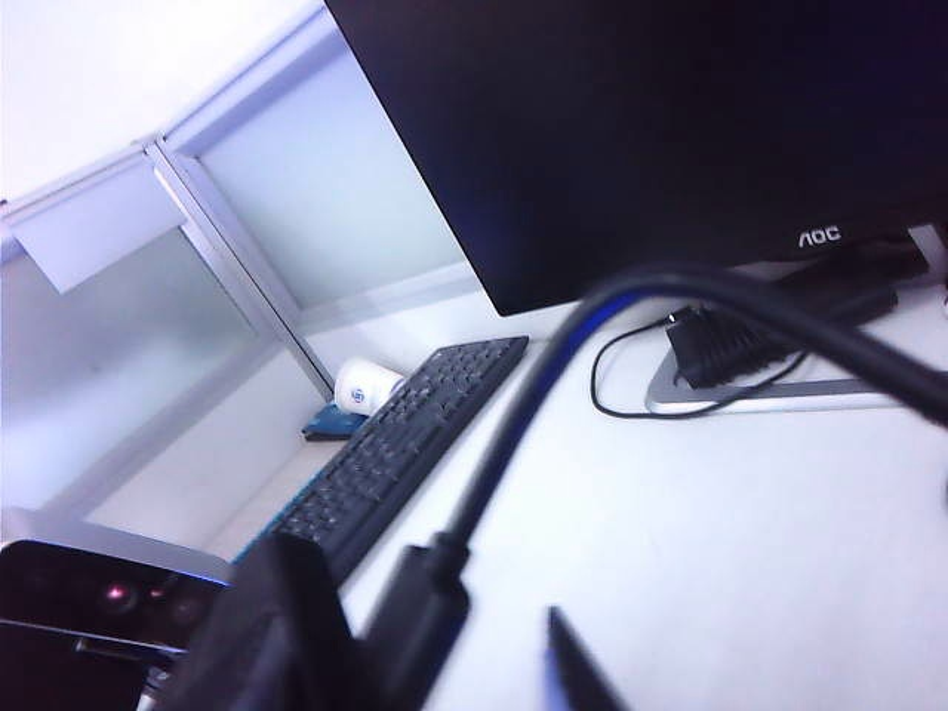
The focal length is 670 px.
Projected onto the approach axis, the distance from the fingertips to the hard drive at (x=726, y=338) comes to 365 mm.
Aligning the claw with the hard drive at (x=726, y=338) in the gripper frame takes 178 mm right and 165 mm down.
